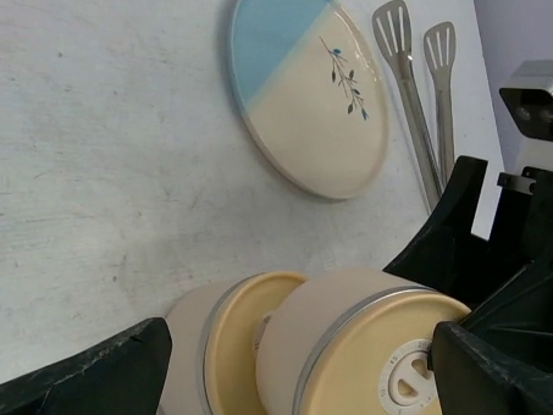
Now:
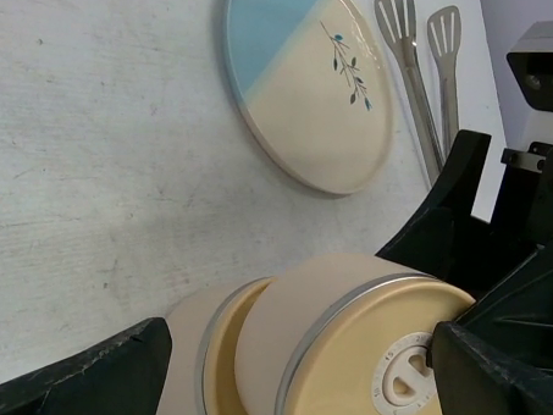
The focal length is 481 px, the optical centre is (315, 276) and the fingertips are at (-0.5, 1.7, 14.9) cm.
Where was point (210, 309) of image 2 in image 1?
[210, 303]
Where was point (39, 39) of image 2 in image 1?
[59, 52]
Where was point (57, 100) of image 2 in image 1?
[74, 108]
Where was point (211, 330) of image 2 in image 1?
[211, 322]
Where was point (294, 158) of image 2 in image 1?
[293, 164]
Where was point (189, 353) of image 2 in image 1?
[190, 346]
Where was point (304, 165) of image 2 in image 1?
[303, 171]
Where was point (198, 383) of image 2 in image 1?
[199, 374]
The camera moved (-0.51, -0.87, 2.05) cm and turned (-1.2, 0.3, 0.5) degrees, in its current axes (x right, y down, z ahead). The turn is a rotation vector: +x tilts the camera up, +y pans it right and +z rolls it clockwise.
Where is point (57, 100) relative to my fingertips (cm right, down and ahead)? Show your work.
Match in image 1: (74, 108)
Lens distortion: small
Without the rotation = (74, 108) rotated by (1.2, -0.3, -0.5) degrees = (67, 98)
Disparity in x = 67 - 57 = 10 px
Pixels from centre = 67 - 315 = -248 px
Depth = (focal length · move right - pixels from centre · move ahead) / disparity = (481 · (-0.51) - (-248) · 2.05) / 10 = (-245.31 - (-508.4)) / 10 = 263.09 / 10 = 26.3 cm
Right of the camera ≈ -14.3 cm
Down from the camera ≈ -9.8 cm
Offset = (right, down, depth) - fingertips = (-14.3, -9.8, 26.3) - (-0.5, 1.7, 14.9) = (-13.8, -11.5, 11.4) cm
Would the fingertips close on that exact spot? no
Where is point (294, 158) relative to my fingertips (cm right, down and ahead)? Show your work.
Match in image 1: (293, 164)
Lens distortion: small
Without the rotation = (293, 164) rotated by (1.2, -0.3, -0.5) degrees = (289, 154)
Disparity in x = 289 - 294 = -5 px, too small to triangulate
Depth ≈ 38.7 cm
Right of the camera = (x - centre x) · depth / focal length = (294 - 315) · 38.7 / 481 = -1.7 cm
Down from the camera = (y - centre y) · depth / focal length = (158 - 276) · 38.7 / 481 = -9.5 cm
Offset = (right, down, depth) - fingertips = (-1.7, -9.5, 38.7) - (-0.5, 1.7, 14.9) = (-1.2, -11.2, 23.8) cm
Would the fingertips close on that exact spot? no
